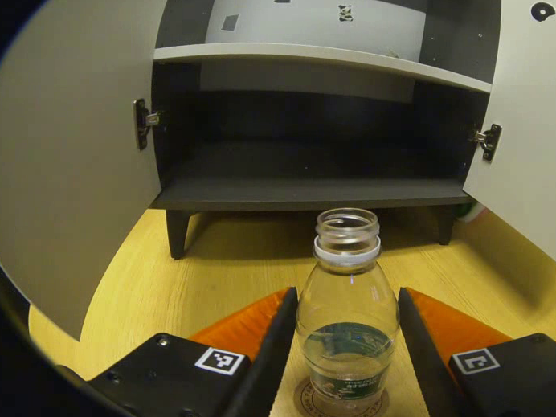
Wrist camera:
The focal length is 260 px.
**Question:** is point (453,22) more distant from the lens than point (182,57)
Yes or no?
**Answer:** yes

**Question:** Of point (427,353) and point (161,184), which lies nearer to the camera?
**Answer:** point (427,353)

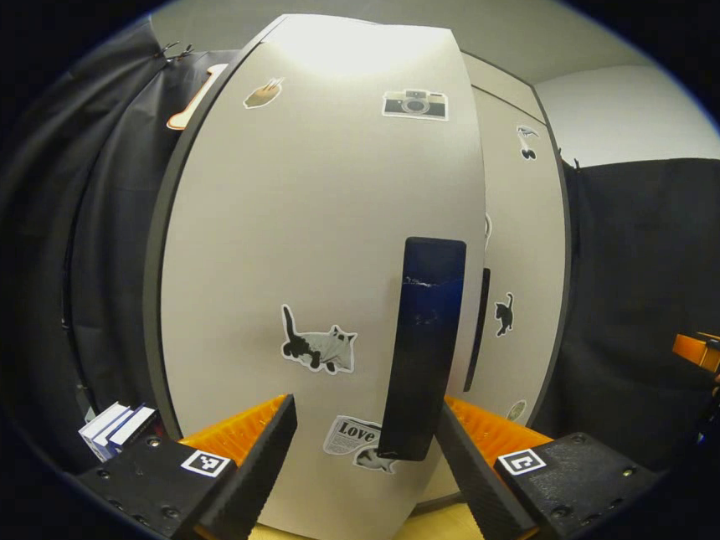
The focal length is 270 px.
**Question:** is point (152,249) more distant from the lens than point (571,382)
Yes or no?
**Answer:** no

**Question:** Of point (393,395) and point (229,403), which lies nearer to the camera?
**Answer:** point (393,395)

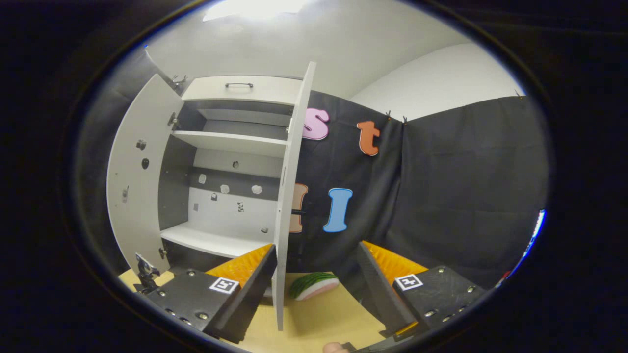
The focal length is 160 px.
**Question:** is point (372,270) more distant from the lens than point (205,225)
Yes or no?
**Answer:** no

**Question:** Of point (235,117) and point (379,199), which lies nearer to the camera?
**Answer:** point (235,117)

